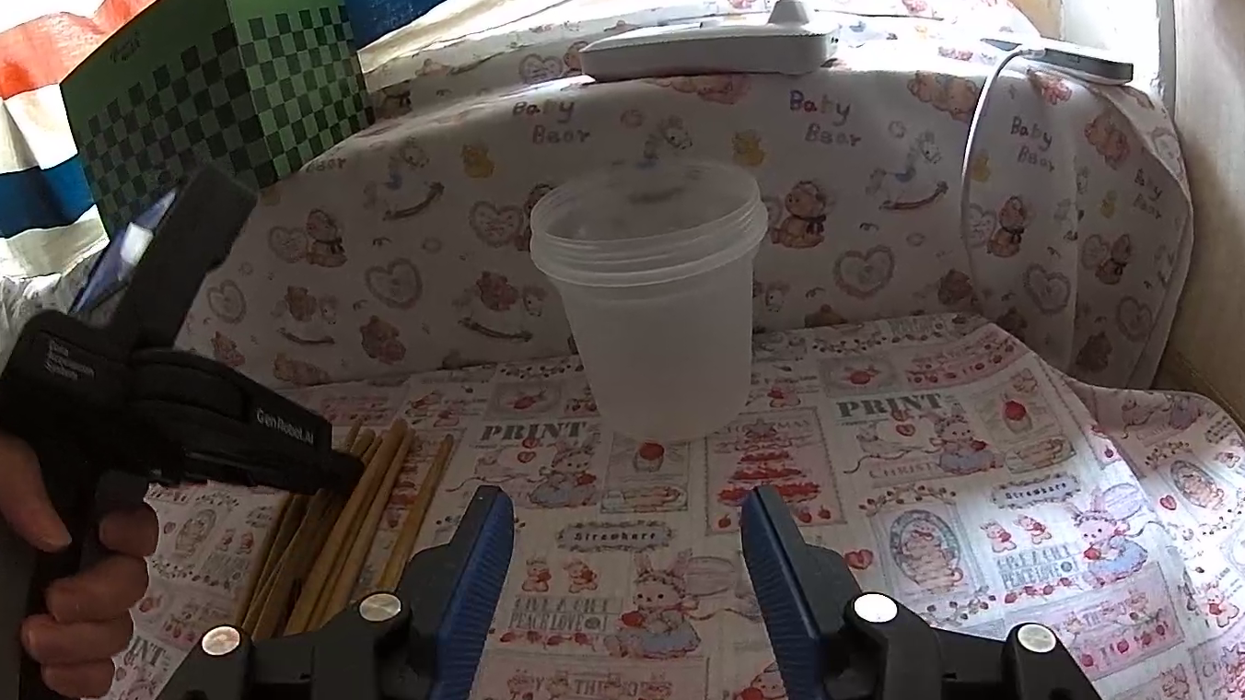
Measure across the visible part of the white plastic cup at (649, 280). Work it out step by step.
Actual size: about 13.3 cm
Edges: (649, 161), (649, 440)
Size in the image = 440 - 161 = 279 px
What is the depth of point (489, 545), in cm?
9.7
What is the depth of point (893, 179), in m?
0.26
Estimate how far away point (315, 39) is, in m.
0.27
